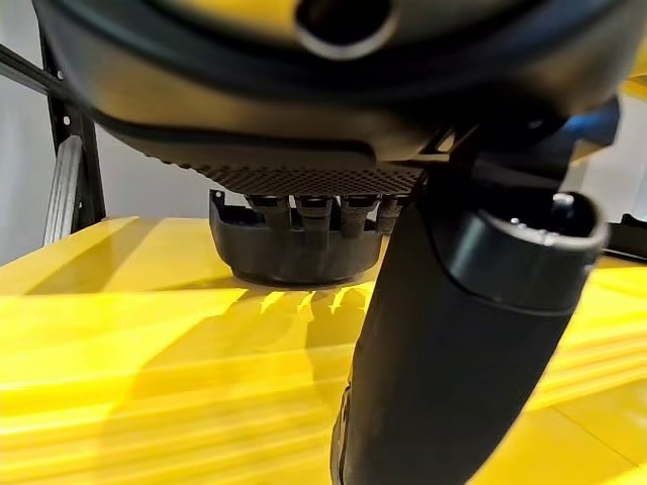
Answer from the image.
depth reading for the surface at x=240, y=372: 12.5 centimeters
measured depth of the surface at x=469, y=269: 5.4 centimeters
sensor-to-surface at x=92, y=104 distance: 5.5 centimeters
depth at the surface at x=104, y=461: 12.0 centimeters
the surface at x=180, y=152 vs the surface at x=49, y=441 farther: the surface at x=49, y=441
